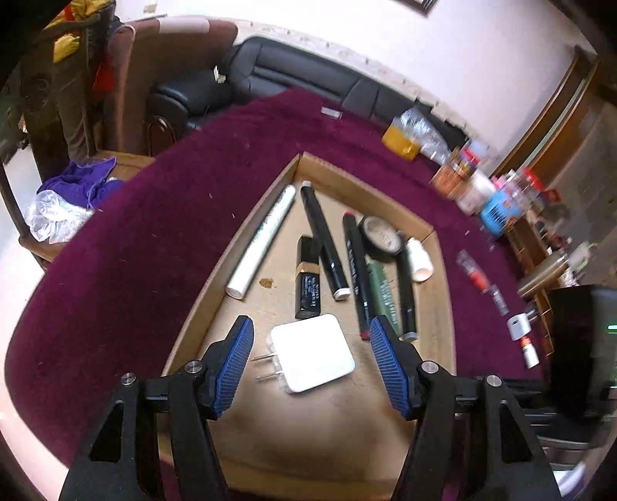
Estimate the camera's range to pixel column 322, row 436. Report lengths in inches.
5.1 inches.
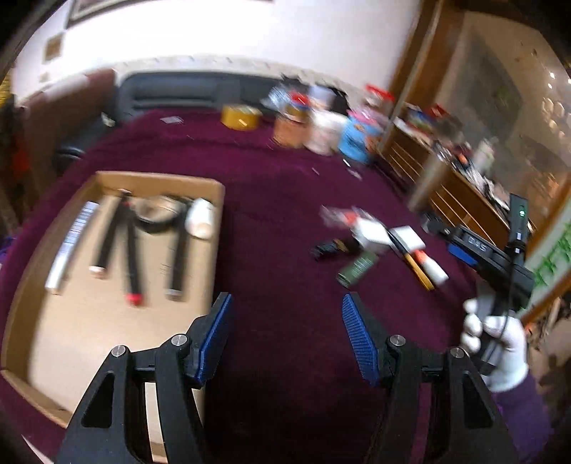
Estimate the camera's range to pixel column 251, row 224. Report lengths in inches.
11.1 inches.
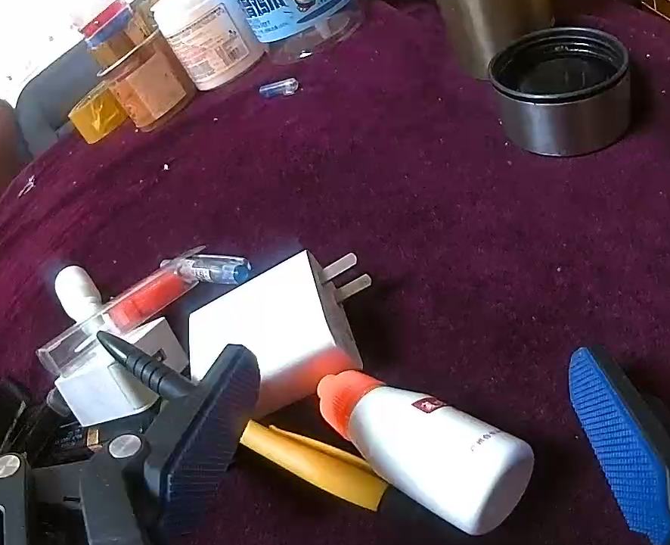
Estimate the camera's range to pixel column 507, row 127. Report lengths in inches.
7.6 inches.
